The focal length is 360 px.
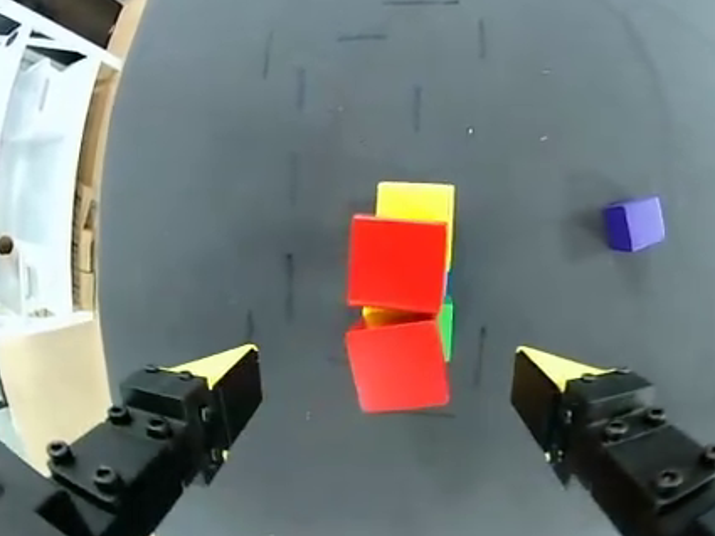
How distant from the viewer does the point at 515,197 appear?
0.208 metres

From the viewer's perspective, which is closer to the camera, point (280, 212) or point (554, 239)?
point (554, 239)

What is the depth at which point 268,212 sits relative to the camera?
0.242 metres

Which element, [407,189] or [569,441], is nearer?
[569,441]

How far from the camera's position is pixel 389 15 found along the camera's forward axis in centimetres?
21.2

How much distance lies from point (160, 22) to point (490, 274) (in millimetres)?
380

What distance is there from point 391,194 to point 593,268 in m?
0.161

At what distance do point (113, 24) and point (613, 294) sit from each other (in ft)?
6.289

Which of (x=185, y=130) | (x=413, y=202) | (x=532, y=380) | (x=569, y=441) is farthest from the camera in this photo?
(x=185, y=130)

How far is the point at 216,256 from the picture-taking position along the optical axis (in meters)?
0.254

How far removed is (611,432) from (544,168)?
0.191 m

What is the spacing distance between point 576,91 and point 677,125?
9.8cm

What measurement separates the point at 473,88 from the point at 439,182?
0.071m

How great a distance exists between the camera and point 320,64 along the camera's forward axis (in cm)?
22.5

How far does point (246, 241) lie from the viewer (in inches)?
9.74

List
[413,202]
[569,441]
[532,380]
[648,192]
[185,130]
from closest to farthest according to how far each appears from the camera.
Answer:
[569,441] < [532,380] < [413,202] < [648,192] < [185,130]

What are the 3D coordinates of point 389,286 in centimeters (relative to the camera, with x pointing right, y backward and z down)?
(1.0, -11.1, 0.6)

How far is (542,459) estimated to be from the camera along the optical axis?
8.64 inches

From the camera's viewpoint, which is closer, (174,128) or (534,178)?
(534,178)

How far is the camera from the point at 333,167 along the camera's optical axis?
9.05 inches

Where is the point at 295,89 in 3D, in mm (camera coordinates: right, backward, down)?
(-47, -231, -127)

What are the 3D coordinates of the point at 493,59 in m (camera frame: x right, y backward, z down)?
(0.093, -0.201, -0.143)

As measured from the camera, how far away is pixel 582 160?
0.196m
